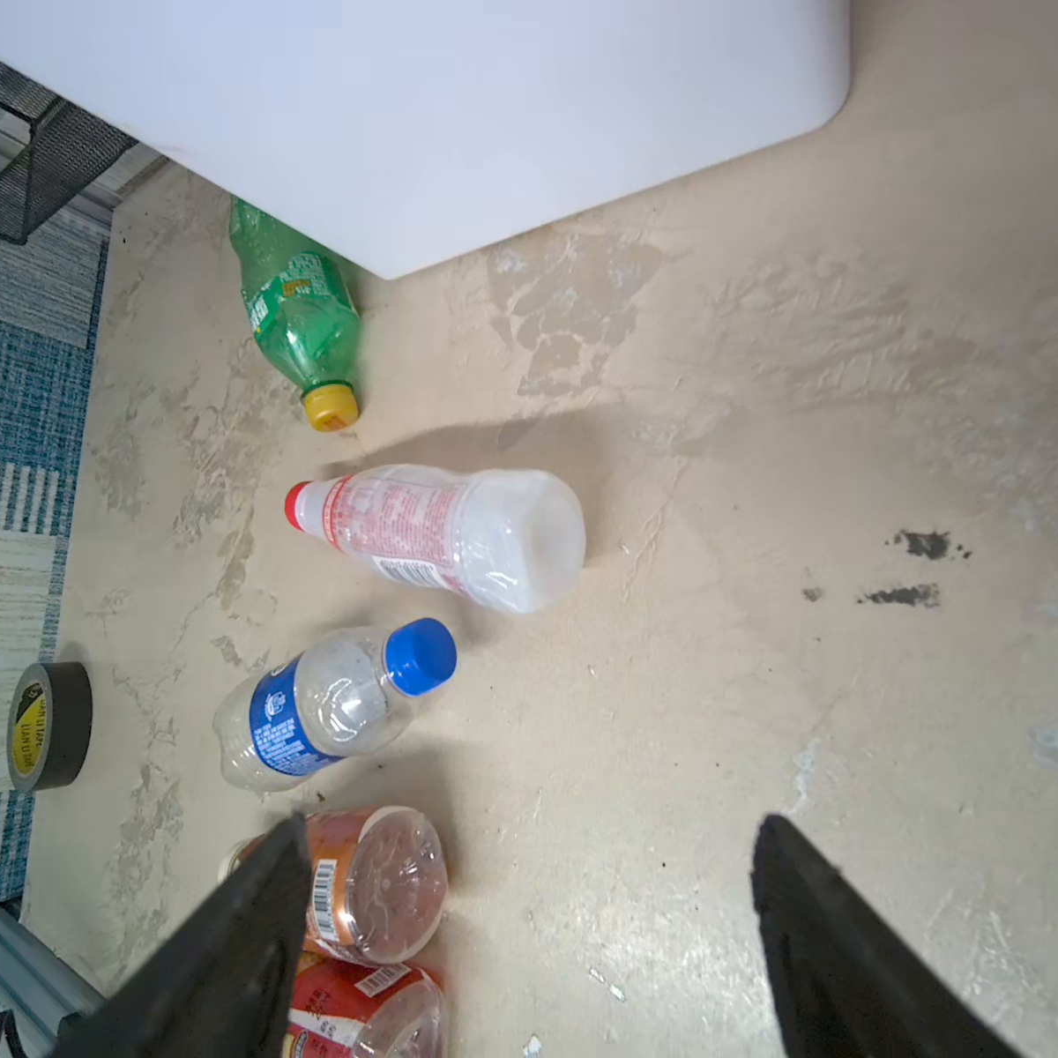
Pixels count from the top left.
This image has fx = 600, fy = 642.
(1) How much is the width of the blue-labelled bottle located at x=313, y=714?
Solution: 5.4cm
(2) In this picture, how far from the camera is the red-capped white bottle located at x=483, y=534?
Solution: 22.9cm
(3) Measure the blue-labelled bottle located at x=313, y=714 to the red-capped white bottle located at x=483, y=534, straight line.
Solution: 12.5cm
